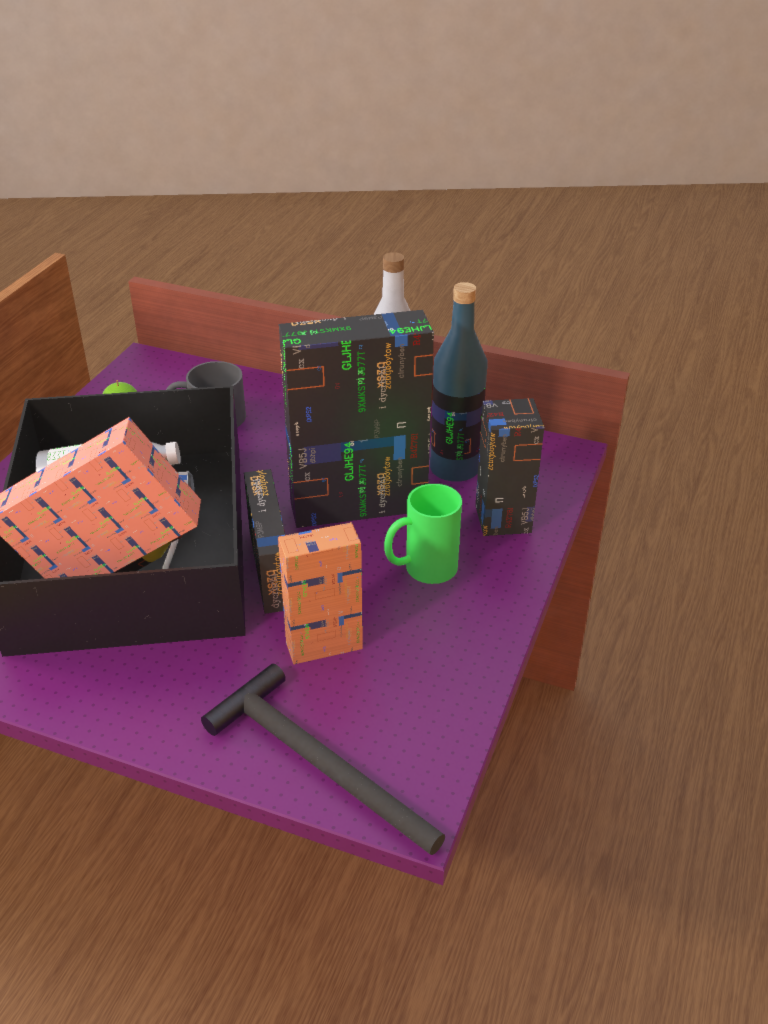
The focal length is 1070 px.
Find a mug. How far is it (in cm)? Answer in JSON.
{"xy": [430, 534], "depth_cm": 138.1}
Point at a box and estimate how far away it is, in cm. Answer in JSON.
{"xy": [508, 466], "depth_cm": 143.6}
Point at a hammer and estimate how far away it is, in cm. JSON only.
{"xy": [318, 755], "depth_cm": 118.5}
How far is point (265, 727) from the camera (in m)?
1.230
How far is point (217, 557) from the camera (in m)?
1.470
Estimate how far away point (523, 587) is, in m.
1.430
